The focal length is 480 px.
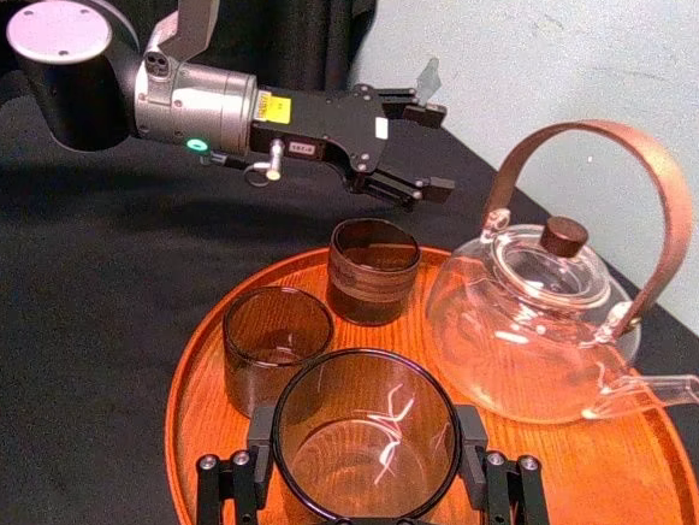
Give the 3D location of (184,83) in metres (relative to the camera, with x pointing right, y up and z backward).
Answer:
(-0.109, 0.118, -0.316)

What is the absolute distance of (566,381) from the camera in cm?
28.6

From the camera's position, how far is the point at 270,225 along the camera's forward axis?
48.1 cm

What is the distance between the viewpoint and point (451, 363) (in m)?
0.32

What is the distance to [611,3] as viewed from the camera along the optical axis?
1.560ft

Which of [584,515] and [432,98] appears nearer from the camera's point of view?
[584,515]

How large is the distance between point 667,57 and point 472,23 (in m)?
0.30

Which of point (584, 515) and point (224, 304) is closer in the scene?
point (584, 515)

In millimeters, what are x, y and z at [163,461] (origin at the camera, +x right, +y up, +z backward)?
(-108, -116, -269)

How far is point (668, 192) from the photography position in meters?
0.23

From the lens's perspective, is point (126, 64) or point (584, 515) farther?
point (126, 64)

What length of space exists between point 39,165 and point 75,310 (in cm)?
24.9

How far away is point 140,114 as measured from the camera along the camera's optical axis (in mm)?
316

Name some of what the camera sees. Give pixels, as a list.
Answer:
- glass (366, 431)

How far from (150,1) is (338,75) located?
0.37 metres

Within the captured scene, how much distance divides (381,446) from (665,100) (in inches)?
16.95

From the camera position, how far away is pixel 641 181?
0.47 metres

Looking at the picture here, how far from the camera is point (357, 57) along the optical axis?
1.04 meters
